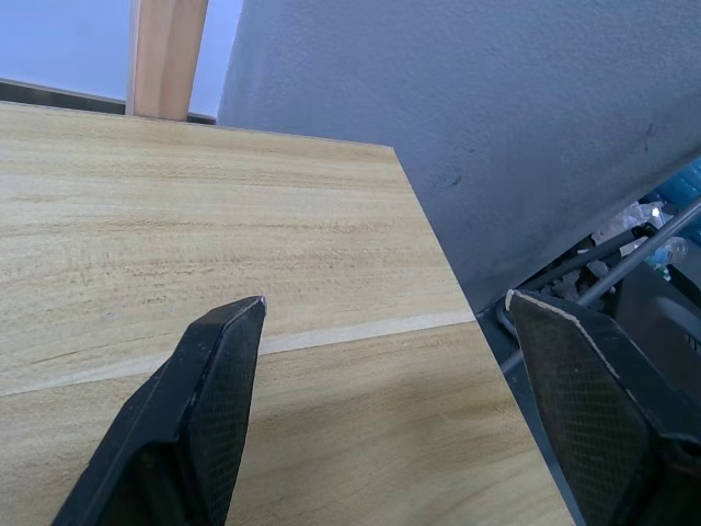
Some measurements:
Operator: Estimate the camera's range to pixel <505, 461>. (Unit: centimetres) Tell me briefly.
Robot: The distance between the lens and pixel <505, 461> is 13.5 cm.
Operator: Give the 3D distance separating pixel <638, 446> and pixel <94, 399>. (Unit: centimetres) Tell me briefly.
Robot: The distance of pixel <638, 446> from pixel <94, 399> is about 12.2 cm.
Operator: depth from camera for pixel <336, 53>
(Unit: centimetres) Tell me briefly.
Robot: The camera sees pixel <336, 53> at a depth of 57.6 cm.
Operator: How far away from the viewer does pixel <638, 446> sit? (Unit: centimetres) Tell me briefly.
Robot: Measured from the camera, pixel <638, 446> is 6.1 cm away.
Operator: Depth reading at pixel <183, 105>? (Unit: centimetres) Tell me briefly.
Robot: The range from the camera to pixel <183, 105> is 21.1 cm.
